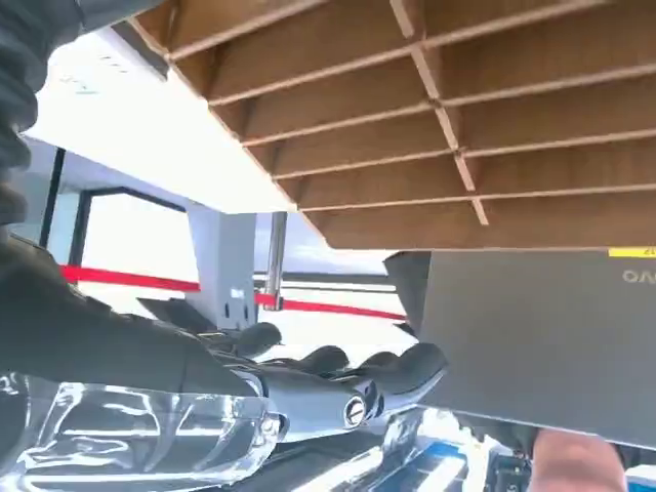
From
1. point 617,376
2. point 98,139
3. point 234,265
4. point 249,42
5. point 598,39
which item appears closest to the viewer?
point 598,39

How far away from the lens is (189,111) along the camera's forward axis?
38.4 cm

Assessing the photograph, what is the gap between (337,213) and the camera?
24.7 centimetres

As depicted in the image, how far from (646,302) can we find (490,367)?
0.382 ft

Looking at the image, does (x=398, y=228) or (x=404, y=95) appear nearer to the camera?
(x=404, y=95)

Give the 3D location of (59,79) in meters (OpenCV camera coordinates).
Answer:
(-0.189, -0.117, 0.310)

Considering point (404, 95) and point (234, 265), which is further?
point (234, 265)

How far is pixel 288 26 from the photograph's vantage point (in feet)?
0.543

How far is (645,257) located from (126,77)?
39.0 cm

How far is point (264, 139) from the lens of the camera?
0.645 ft

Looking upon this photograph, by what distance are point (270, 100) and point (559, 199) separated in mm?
132

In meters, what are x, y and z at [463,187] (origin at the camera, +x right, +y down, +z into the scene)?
(0.057, -0.025, 0.186)

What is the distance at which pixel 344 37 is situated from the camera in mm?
149

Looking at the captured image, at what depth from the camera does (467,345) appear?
13.60 inches

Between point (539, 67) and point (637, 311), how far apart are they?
254 millimetres

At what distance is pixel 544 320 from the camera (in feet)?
1.084

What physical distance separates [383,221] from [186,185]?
48.2cm

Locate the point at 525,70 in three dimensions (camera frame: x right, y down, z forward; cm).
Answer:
(6.1, -5.4, 13.6)

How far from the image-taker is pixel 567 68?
0.425 feet

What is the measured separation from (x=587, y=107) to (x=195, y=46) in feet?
0.454

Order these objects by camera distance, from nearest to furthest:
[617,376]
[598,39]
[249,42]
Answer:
[598,39] < [249,42] < [617,376]

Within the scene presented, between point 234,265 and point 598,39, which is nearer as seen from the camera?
point 598,39

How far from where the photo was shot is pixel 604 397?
0.974 ft
